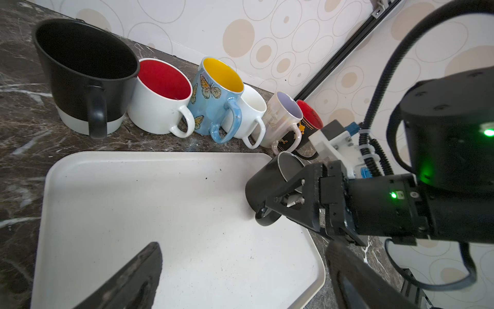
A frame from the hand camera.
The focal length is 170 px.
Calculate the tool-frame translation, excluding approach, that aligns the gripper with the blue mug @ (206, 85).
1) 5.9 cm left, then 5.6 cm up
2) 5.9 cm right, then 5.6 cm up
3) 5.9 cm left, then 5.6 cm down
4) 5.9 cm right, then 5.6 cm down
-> 1) 5.9 cm left, then 5.6 cm up
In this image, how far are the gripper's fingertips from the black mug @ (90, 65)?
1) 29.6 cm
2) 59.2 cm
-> 1) 29.6 cm
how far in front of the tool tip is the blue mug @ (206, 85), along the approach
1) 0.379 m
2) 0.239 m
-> 2) 0.239 m
